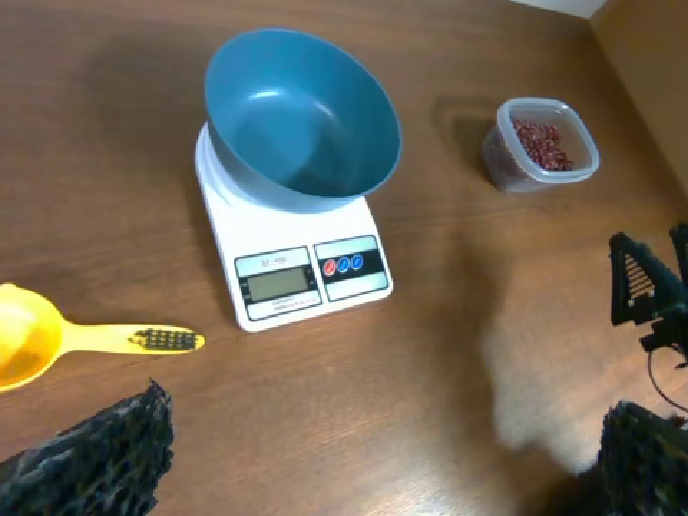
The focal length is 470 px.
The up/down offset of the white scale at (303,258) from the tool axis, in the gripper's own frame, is 11 centimeters down.
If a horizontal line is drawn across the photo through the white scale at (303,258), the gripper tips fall below it.
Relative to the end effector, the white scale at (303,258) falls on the left.
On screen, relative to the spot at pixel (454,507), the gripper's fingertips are higher.
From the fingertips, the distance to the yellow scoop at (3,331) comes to 33 centimeters.
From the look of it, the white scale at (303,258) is 42 centimeters from the camera.
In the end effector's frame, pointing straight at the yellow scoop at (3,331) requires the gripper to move down.
